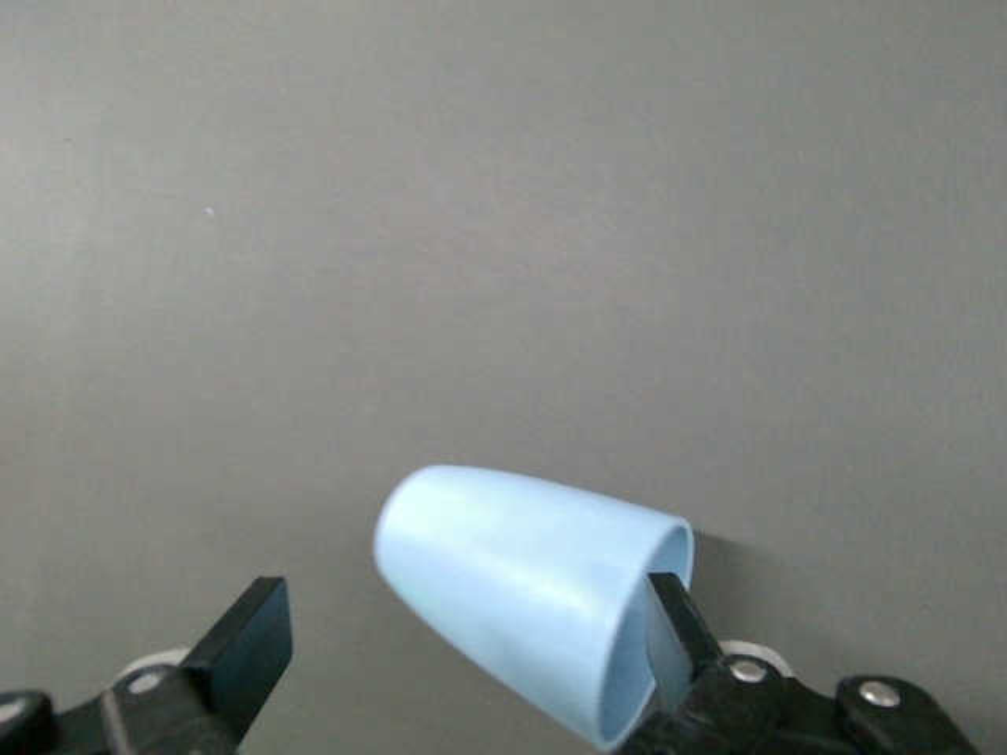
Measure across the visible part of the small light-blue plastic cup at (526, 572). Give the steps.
Real span ≈ 6.7 cm
Opposite edges: (492, 675), (556, 483)
Span in the image = √((556 - 492)² + (675 - 483)²) = 202 px
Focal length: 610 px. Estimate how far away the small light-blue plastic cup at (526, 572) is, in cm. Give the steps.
Depth = focal length × real span / span in the image = 610 × 6.7 / 202 = 20.2 cm
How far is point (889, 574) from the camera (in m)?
0.21
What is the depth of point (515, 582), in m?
0.19
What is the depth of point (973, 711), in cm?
19.5
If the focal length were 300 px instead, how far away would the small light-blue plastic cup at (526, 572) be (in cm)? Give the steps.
Depth = focal length × real span / span in the image = 300 × 6.7 / 202 = 10.0 cm
